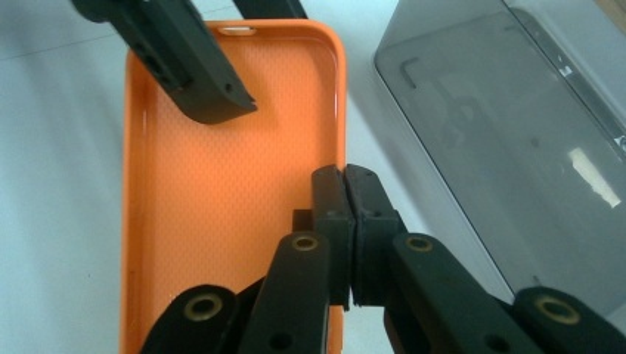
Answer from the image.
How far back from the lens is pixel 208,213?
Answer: Roughly 10.2 cm from the viewpoint.
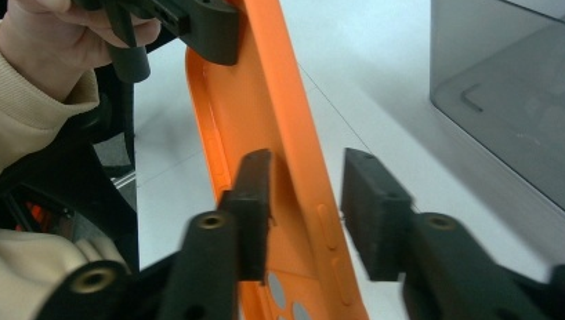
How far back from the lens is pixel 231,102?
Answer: Roughly 12.8 cm from the viewpoint.
